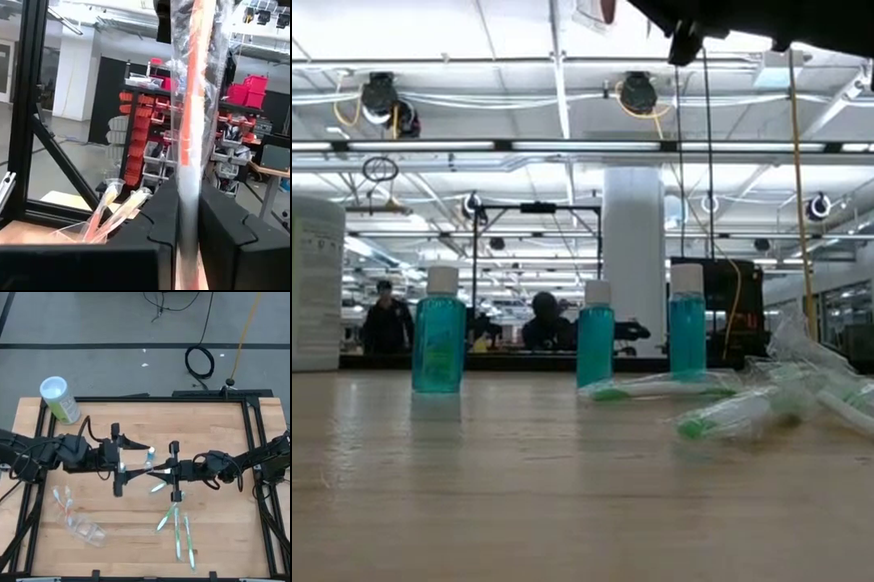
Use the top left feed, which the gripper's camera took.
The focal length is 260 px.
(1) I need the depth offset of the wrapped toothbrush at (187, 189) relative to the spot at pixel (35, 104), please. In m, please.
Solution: -0.44 metres.
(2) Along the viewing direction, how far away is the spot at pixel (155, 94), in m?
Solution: 2.34 metres.
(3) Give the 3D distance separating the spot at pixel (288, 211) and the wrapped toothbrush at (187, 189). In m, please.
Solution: 3.69 metres.
